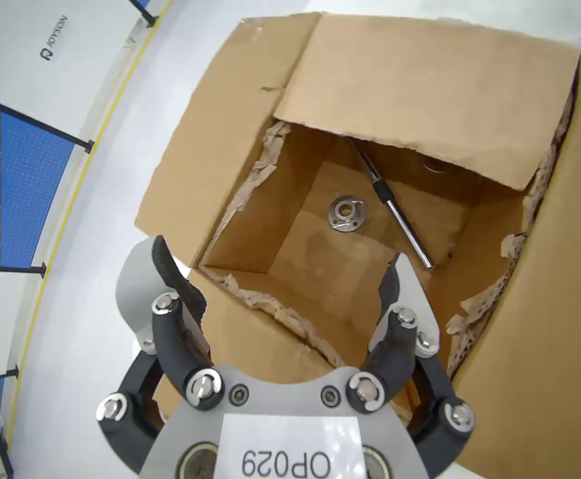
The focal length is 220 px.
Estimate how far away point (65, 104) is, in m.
1.794
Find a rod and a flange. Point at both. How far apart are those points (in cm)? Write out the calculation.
Rod: pixel (401, 219), depth ≈ 28.8 cm
Flange: pixel (347, 214), depth ≈ 33.1 cm
Gap in the image plane ≈ 6.3 cm
Depth gap = 33.1 − 28.8 = 4.3 cm
Distance = √(gap in the image plane² + depth gap²) = √(6.3² + 4.3²) = 7.6 cm
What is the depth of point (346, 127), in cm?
19.4
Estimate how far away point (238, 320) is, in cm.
20.1
